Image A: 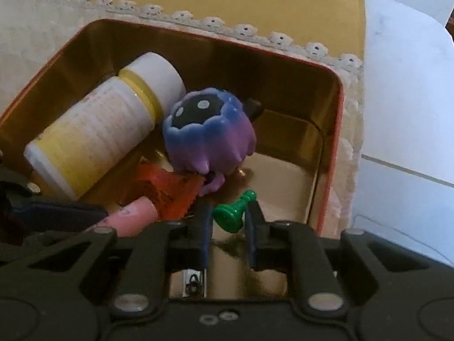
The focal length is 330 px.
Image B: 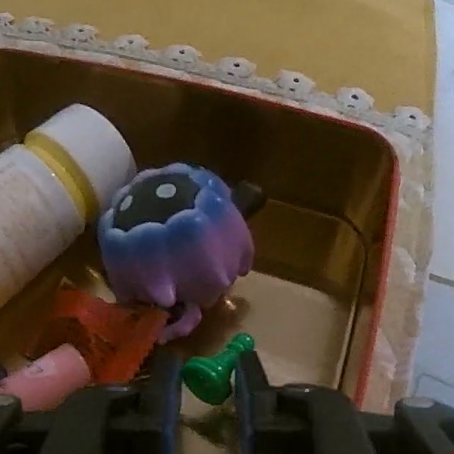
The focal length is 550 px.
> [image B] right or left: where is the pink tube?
left
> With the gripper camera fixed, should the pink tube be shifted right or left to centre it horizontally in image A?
right
